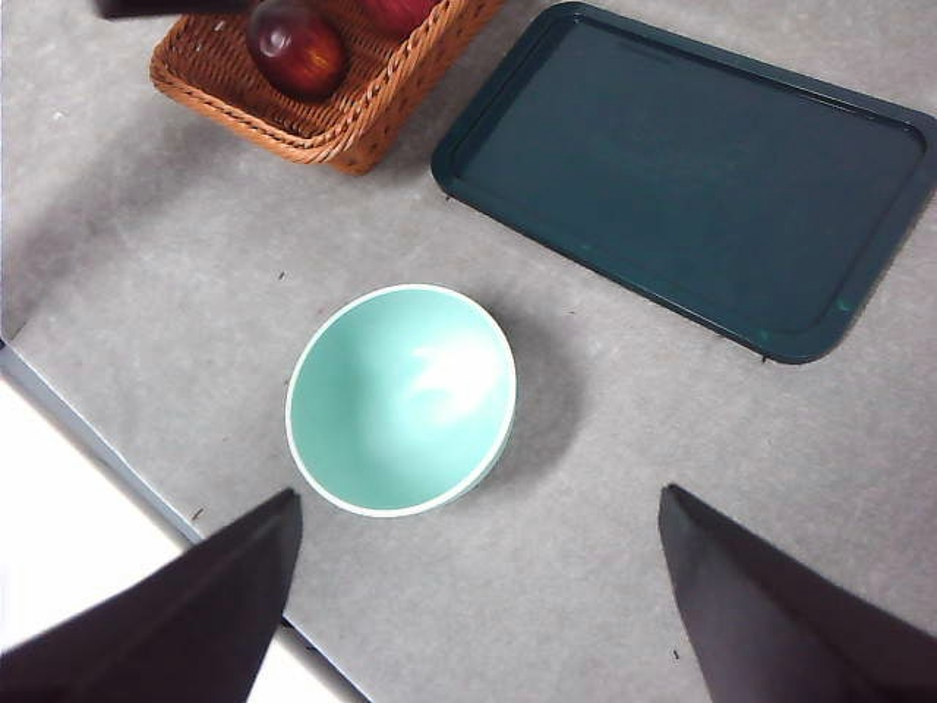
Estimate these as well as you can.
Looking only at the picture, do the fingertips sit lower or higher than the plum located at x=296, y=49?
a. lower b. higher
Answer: a.
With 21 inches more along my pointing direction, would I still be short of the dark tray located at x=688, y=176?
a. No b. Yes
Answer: a.
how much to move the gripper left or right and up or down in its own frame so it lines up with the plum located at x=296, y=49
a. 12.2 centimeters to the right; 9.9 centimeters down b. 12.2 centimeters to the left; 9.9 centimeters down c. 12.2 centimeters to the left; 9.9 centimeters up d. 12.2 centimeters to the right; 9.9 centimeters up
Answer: c.
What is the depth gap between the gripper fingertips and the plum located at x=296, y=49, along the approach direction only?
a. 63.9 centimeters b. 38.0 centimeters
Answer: b.
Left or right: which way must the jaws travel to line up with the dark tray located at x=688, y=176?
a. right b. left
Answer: a.
